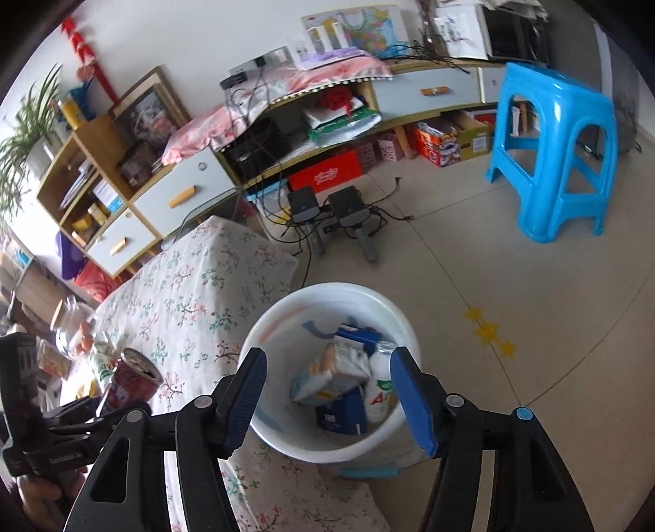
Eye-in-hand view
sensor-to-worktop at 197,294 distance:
13.3 in
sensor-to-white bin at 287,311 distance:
11.5 in
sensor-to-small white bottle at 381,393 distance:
11.1 in
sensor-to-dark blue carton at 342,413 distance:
12.1 in
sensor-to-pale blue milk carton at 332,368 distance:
10.9 in
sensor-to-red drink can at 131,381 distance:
5.8 in
